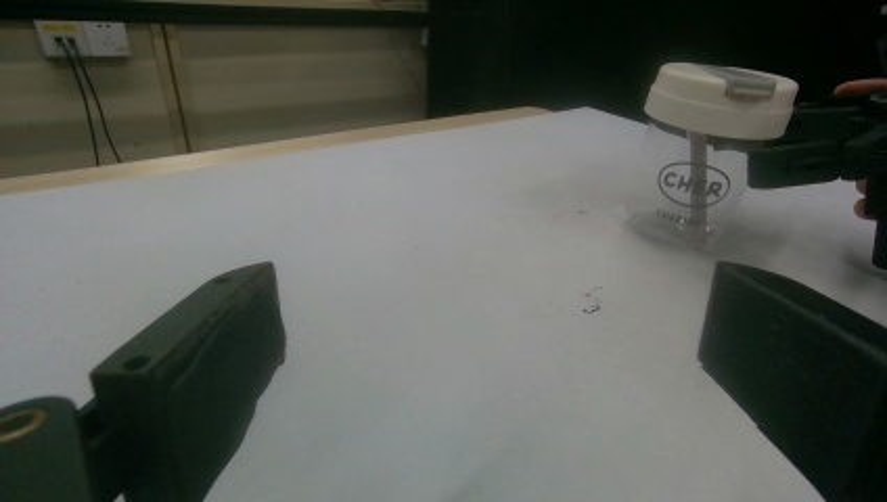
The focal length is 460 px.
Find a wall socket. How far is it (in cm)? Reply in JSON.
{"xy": [99, 38], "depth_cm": 109.8}
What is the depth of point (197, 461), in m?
0.065
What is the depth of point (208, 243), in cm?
28.6
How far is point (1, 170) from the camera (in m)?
1.114
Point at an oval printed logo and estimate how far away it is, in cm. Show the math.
Pixel: (693, 191)
Endpoints: (693, 170), (693, 206)
Apparent size = 206 - 170 = 36 px
Physical size ~ 2.4 cm
Distance = focal length * physical size / apparent size = 460 * 2.4 / 36 = 30.7 cm
